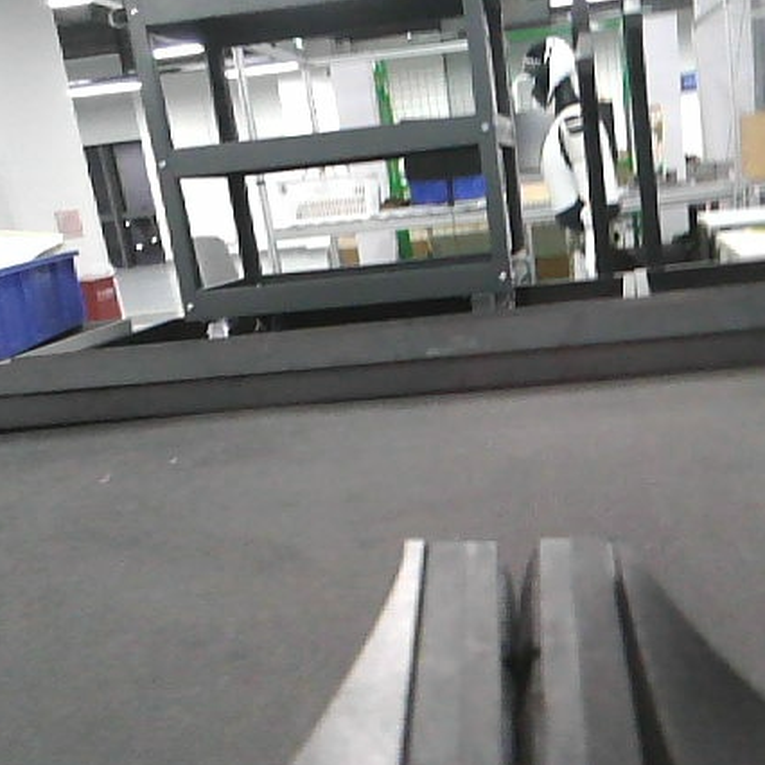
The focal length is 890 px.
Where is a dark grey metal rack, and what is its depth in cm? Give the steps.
Pixel: (218, 24)
Edge pixels: (153, 140), (510, 121)
Size in pixels = sqrt((510 - 153)^2 + (140 - 121)^2) = 358 px
Physical size ≈ 65.8 cm
Depth = focal length * physical size / size in pixels = 890 * 65.8 / 358 = 163.6 cm
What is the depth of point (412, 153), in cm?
168.8
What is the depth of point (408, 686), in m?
0.086
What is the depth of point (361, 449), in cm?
82.0
